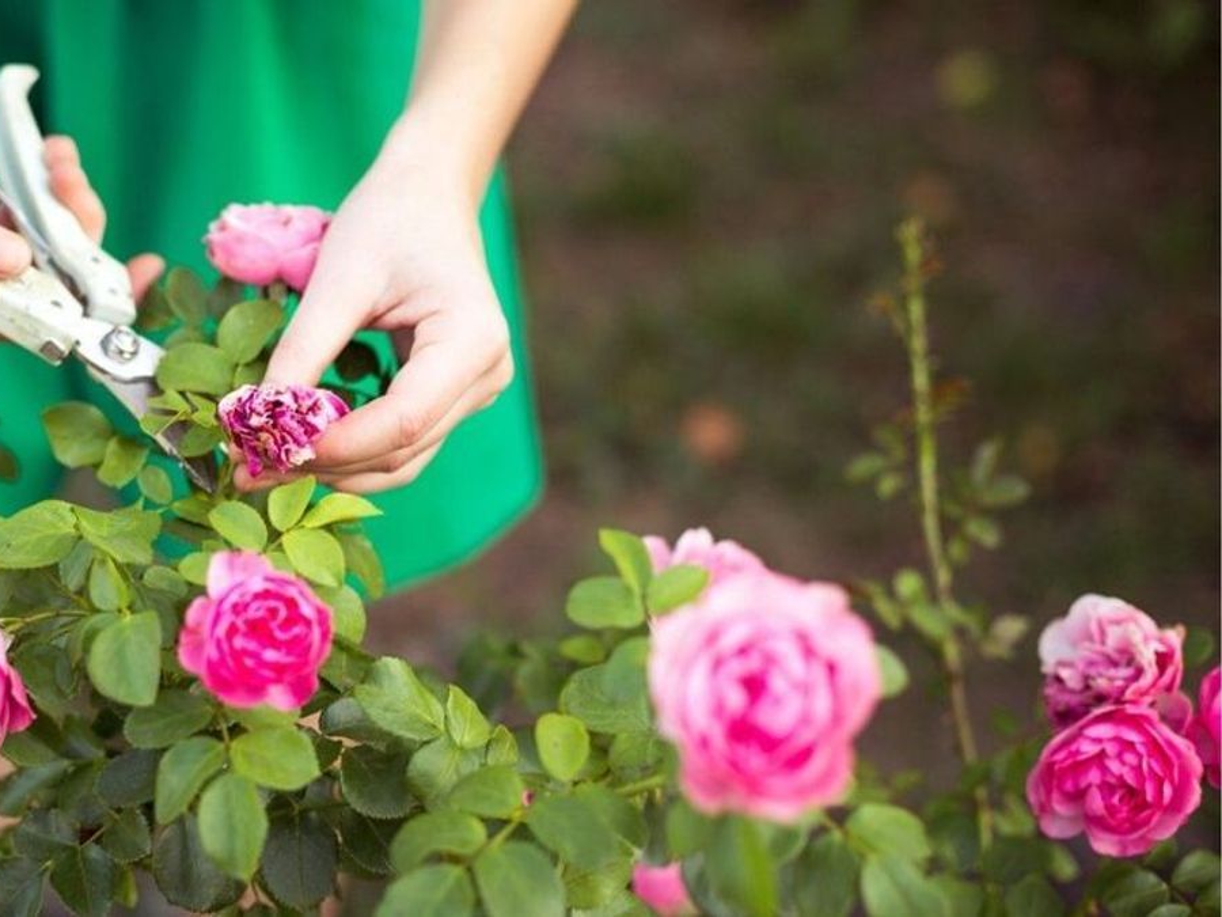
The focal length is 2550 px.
width of the pink flower cluster at (x=763, y=684) = 0.077 metres
the thorny stem-the pink flower cluster at (x=763, y=684) closer to camera = The pink flower cluster
the thorny stem real width = 0.006 metres
lens-to-pruning shears distance = 0.987 metres
